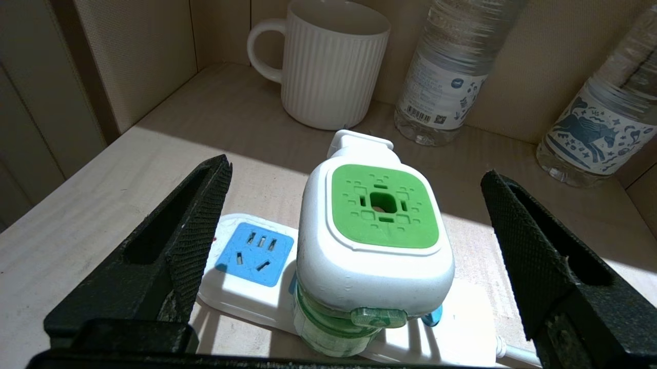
(1) Depth of the power strip at pixel [246, 287] from the viewer?
Solution: 15.4 cm.
(2) Which is farther from the spot the photo was taken from, the surface at [435, 353] or the surface at [580, 86]?
Solution: Probably the surface at [580, 86].
(3) Would the surface at [474, 135] be farther from the viewpoint than the surface at [59, 58]? Yes or no?
Solution: no
